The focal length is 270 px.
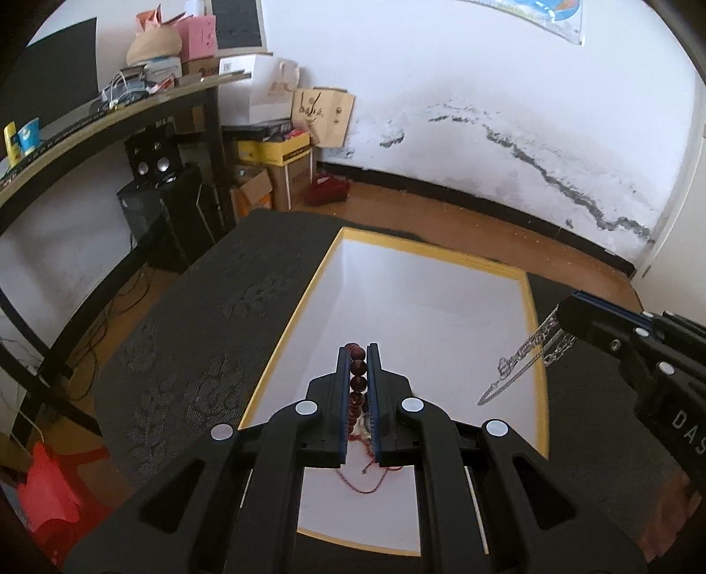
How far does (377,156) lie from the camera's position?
147.9 cm

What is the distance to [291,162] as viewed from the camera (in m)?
1.178

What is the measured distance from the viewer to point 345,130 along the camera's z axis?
133.6cm

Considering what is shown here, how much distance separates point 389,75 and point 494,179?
2.720 feet

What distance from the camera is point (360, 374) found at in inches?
4.50

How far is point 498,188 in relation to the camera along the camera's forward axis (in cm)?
134.3

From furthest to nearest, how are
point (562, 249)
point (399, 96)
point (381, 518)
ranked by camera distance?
point (562, 249) → point (399, 96) → point (381, 518)

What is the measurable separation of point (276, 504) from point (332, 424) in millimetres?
34

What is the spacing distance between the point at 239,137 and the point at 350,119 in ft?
2.315

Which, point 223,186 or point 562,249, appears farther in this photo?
point 562,249

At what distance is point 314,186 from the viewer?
1.403 meters

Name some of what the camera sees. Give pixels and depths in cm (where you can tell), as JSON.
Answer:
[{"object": "dark patterned cloth", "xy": [199, 345], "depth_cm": 31.6}, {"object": "red stool", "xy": [49, 490]}, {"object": "thin red cord", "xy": [366, 492]}, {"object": "dark red bead bracelet", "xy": [356, 379]}]

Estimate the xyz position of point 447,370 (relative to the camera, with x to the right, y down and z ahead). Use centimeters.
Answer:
(11.7, 10.5, 31.3)

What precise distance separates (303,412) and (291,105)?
5.244 ft

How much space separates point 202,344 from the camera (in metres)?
0.318

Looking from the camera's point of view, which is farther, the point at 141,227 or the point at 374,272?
the point at 141,227

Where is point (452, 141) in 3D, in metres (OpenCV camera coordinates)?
(0.544, -0.794, 1.265)

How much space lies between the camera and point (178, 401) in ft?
0.845
